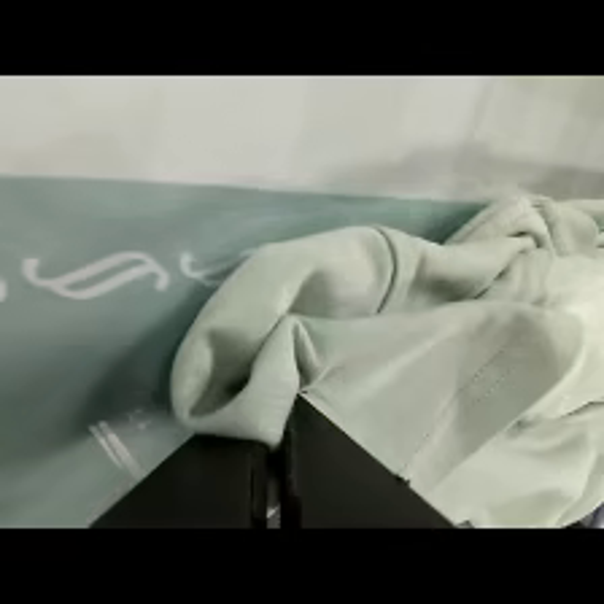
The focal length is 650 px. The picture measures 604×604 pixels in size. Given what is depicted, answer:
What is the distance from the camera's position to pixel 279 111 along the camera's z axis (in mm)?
153

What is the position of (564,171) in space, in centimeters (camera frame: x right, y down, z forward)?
(13.1, -6.5, 29.9)

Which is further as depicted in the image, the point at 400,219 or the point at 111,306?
the point at 400,219

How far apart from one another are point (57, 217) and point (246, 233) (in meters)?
0.049

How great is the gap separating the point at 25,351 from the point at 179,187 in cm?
4.6

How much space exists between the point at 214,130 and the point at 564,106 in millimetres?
188

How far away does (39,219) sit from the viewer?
0.119m

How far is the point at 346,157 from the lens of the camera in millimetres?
178

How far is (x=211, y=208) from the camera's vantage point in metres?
0.148

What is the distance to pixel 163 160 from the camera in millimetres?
135

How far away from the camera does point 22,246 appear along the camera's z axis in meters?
0.119

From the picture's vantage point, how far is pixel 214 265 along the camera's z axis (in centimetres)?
15.4

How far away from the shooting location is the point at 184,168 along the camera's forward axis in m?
0.140

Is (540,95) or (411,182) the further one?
(540,95)

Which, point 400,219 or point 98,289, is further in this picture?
point 400,219

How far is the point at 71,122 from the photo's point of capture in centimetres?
11.7

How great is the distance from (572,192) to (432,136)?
149mm

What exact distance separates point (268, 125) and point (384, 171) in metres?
0.054

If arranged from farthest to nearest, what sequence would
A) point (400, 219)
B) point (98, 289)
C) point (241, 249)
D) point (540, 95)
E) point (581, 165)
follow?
point (581, 165) > point (540, 95) > point (400, 219) > point (241, 249) > point (98, 289)

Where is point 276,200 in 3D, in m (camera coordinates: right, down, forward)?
(-0.001, -0.028, 0.162)

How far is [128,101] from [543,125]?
0.195m

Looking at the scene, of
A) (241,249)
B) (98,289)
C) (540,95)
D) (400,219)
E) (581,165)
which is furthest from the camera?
(581,165)

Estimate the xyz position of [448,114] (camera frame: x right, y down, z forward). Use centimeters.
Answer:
(5.3, -6.3, 20.6)
